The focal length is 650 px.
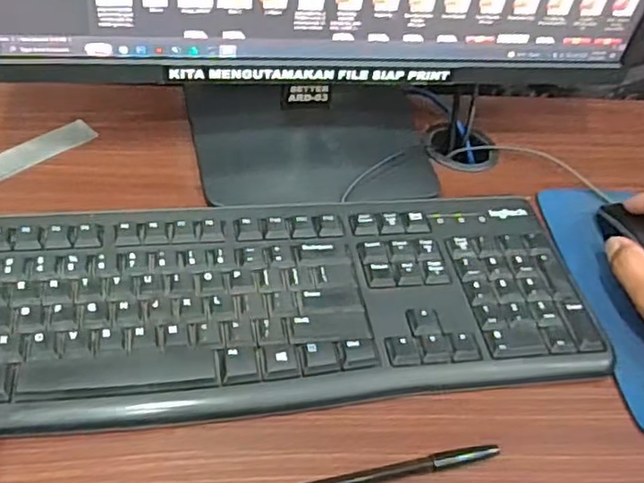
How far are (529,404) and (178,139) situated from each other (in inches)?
12.90

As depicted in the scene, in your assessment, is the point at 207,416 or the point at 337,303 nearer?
the point at 207,416

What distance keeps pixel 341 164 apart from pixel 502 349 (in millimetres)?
190

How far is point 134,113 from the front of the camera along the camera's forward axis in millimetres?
546

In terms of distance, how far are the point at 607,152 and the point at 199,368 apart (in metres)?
0.424

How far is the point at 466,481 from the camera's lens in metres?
0.367

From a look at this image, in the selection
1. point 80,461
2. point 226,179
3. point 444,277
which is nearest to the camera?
point 80,461

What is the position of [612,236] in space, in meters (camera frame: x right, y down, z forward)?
(0.206, -0.005, 0.485)

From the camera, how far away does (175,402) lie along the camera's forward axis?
0.364 m

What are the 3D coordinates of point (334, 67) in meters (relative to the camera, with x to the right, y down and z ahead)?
(0.009, -0.131, 0.482)

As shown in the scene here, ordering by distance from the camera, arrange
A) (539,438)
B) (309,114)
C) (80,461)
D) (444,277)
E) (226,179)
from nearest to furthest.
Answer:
(80,461)
(539,438)
(444,277)
(226,179)
(309,114)

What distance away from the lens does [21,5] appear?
0.397 metres

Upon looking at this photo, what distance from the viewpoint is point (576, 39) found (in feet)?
1.678

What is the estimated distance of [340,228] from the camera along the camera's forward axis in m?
0.459

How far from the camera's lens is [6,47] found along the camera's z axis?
0.414m

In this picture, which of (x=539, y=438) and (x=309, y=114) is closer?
(x=539, y=438)

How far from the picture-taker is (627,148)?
607 mm

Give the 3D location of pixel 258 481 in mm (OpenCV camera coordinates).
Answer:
(-34, 126, 350)

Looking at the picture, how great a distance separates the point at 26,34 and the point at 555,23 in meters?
0.382

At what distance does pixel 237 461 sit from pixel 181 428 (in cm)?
3.7

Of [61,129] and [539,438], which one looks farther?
[61,129]

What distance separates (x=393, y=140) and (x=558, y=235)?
14.8 cm

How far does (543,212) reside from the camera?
533mm
